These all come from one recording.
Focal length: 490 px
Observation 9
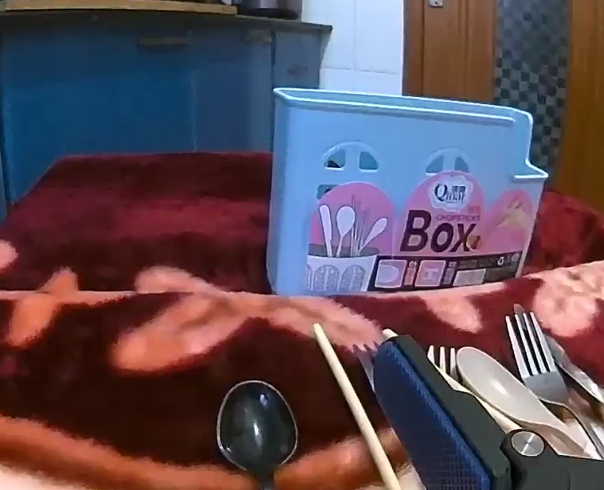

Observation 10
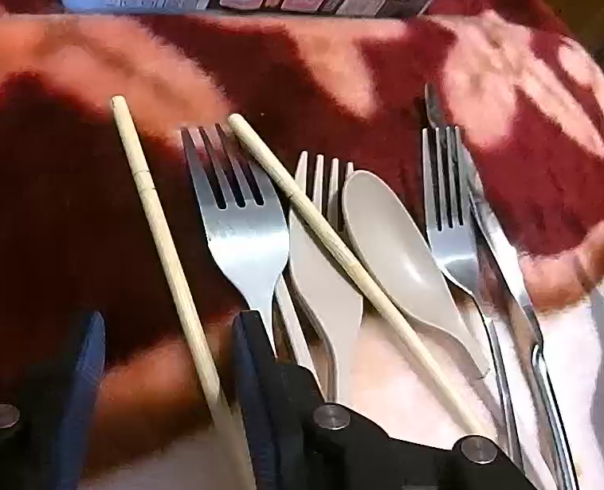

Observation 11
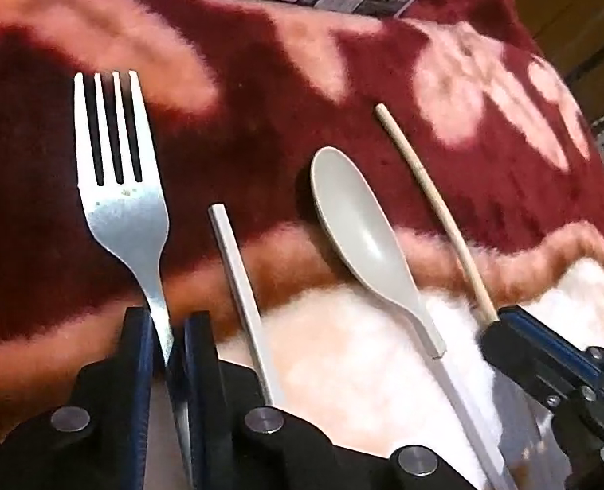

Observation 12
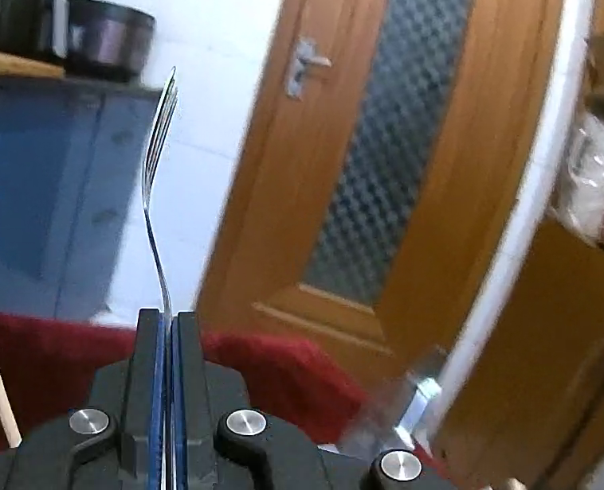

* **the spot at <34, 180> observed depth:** 86 centimetres.
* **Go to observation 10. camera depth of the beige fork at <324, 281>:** 14 centimetres.
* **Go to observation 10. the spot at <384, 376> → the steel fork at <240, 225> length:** 6 centimetres.
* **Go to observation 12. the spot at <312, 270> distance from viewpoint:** 154 centimetres.
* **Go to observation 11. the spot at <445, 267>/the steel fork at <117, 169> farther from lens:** The spot at <445, 267>.
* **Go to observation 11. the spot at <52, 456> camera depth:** 6 centimetres.
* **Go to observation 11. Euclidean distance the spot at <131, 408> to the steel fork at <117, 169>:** 7 centimetres.
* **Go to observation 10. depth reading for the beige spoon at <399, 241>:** 16 centimetres.
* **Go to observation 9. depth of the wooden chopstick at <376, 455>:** 18 centimetres.
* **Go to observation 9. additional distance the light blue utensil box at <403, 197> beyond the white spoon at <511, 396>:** 8 centimetres.
